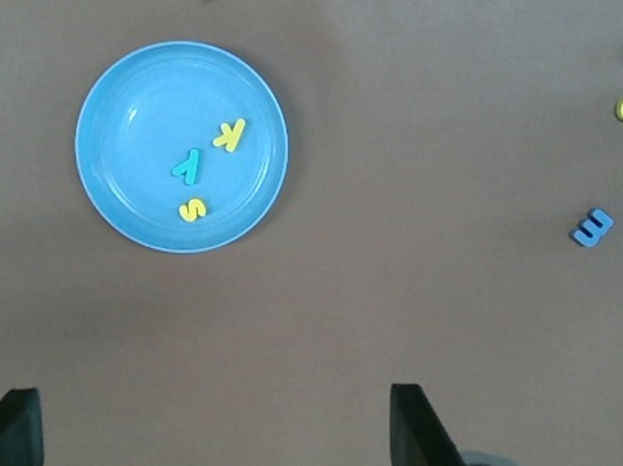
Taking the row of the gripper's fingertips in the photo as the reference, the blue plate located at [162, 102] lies above it.
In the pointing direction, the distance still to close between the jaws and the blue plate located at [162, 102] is 408 mm.
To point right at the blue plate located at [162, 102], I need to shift 80 mm to the left and 95 mm up.
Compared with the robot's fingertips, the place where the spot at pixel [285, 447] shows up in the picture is lower.
